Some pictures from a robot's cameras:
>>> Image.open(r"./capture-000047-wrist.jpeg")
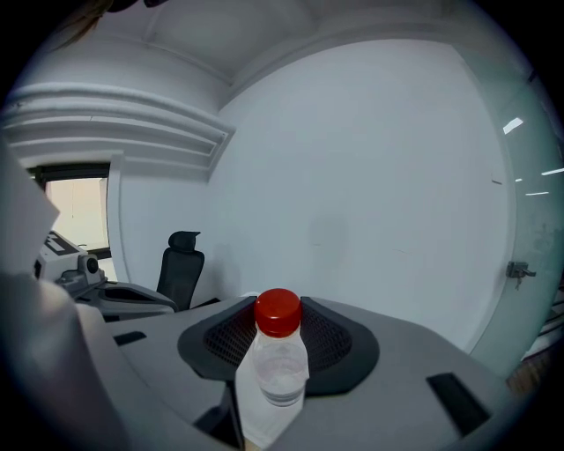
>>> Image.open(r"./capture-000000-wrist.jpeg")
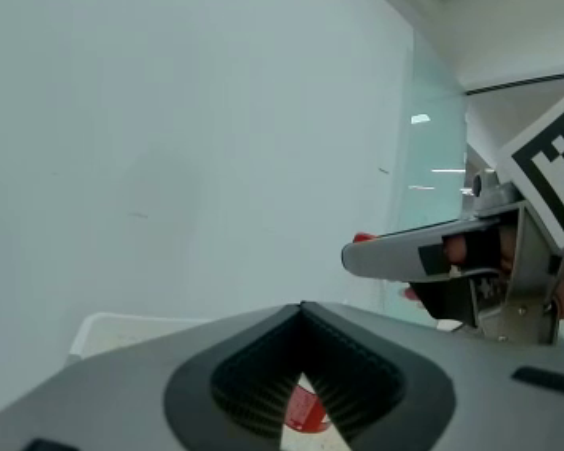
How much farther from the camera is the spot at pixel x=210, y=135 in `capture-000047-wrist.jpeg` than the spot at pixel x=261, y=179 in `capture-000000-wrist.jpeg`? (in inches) 8.2 in.
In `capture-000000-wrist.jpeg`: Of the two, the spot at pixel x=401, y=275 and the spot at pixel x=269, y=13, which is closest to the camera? The spot at pixel x=401, y=275.
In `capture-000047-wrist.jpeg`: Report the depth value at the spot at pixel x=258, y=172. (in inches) About 37.4 in.
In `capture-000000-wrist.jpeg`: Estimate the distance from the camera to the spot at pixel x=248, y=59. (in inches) About 29.0 in.
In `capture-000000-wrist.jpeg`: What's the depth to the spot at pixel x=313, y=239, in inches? About 40.3 in.
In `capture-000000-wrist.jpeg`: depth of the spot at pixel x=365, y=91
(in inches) About 40.4 in.
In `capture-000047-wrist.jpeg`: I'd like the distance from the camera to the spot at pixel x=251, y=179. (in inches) About 39.0 in.
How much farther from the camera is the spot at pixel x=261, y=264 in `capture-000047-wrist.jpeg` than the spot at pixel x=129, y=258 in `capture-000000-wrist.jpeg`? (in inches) 12.8 in.
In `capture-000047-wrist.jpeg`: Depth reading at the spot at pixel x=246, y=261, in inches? About 44.3 in.
